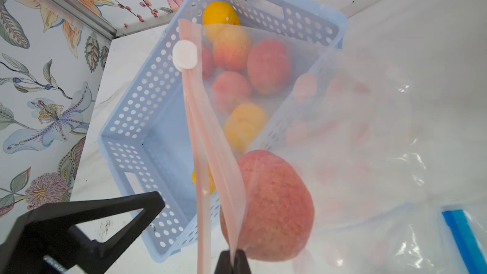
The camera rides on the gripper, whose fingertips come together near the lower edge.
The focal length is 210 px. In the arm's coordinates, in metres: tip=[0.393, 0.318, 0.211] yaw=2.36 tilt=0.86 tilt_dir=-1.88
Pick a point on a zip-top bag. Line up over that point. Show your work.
Zip-top bag: at (357, 148)
Spot straight below the gripper: (251, 255)
Error right in the image ~ 0.071 m
Error up in the image ~ 0.090 m
Image right, in the arm's axes = (cos(yaw), sin(yaw)) = (cos(2.36), sin(2.36)) = (-0.710, 0.704)
Image up, in the arm's axes = (-sin(yaw), cos(yaw)) = (-0.704, -0.710)
Move = error right * image right + error up * image up = 0.071 * (-0.710, 0.704) + 0.090 * (-0.704, -0.710) = (-0.114, -0.014) m
New position = tip + move = (0.393, 0.318) + (-0.114, -0.014) = (0.279, 0.304) m
Length of the move = sqrt((-0.114)**2 + (-0.014)**2) = 0.115 m
Lined up before moving (within 0.02 m)? 0.115 >= 0.02, so no
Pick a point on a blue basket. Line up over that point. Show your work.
Blue basket: at (134, 104)
Spot straight below the gripper: (251, 255)
Error right in the image ~ -0.262 m
Error up in the image ~ 0.192 m
Image right, in the arm's axes = (cos(yaw), sin(yaw)) = (cos(2.36), sin(2.36)) = (-0.710, 0.704)
Image up, in the arm's axes = (-sin(yaw), cos(yaw)) = (-0.704, -0.710)
Move = error right * image right + error up * image up = -0.262 * (-0.710, 0.704) + 0.192 * (-0.704, -0.710) = (0.051, -0.321) m
New position = tip + move = (0.393, 0.318) + (0.051, -0.321) = (0.444, -0.003) m
Length of the move = sqrt(0.051**2 + (-0.321)**2) = 0.325 m
Lined up before moving (within 0.02 m)? 0.325 >= 0.02, so no
